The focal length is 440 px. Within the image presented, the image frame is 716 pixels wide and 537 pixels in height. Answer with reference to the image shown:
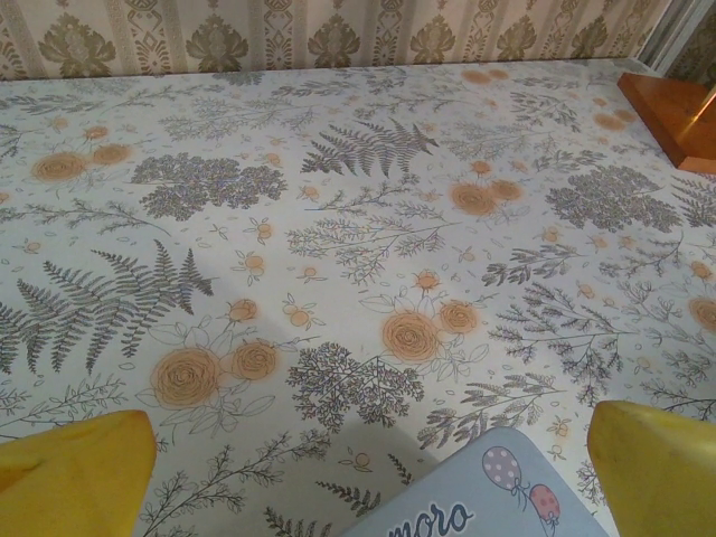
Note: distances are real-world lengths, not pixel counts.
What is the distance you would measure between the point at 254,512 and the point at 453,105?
47.7cm

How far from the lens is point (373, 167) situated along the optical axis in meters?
0.427

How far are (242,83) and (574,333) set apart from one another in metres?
0.433

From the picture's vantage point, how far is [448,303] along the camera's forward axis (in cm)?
32.7

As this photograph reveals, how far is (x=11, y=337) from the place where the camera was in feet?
0.870

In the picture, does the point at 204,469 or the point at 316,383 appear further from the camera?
the point at 316,383

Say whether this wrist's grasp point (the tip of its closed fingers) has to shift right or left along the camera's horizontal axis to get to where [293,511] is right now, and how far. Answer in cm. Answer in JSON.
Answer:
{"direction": "left", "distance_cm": 3.7}

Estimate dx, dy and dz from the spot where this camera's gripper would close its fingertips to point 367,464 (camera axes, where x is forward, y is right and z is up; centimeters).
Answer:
(15.0, 0.1, -7.6)

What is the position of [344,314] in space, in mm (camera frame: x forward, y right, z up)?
(309, -13, -32)

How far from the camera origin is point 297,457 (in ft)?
0.794

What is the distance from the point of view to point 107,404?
0.247m

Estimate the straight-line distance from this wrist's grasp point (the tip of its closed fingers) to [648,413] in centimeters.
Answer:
5.5

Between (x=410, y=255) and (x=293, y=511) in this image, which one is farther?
(x=410, y=255)

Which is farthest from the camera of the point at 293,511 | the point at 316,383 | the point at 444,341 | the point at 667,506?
the point at 444,341

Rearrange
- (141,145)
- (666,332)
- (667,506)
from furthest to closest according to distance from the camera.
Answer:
(141,145), (666,332), (667,506)

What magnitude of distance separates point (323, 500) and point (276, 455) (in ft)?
0.115

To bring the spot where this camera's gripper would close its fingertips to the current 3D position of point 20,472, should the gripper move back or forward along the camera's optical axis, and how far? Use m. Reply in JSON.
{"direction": "back", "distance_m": 0.021}

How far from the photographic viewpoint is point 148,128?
1.378 ft

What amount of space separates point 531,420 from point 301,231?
218mm

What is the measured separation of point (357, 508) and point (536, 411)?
130 mm

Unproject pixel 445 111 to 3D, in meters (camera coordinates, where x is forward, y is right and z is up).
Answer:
(0.519, 0.100, 0.188)

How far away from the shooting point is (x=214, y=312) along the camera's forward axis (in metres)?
0.295

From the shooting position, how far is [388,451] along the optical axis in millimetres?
250

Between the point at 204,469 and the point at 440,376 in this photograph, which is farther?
the point at 440,376

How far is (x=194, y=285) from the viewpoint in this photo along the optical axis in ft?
1.010

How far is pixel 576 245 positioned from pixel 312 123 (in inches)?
11.37

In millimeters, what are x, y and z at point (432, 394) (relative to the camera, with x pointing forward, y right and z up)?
(278, 45, -80)
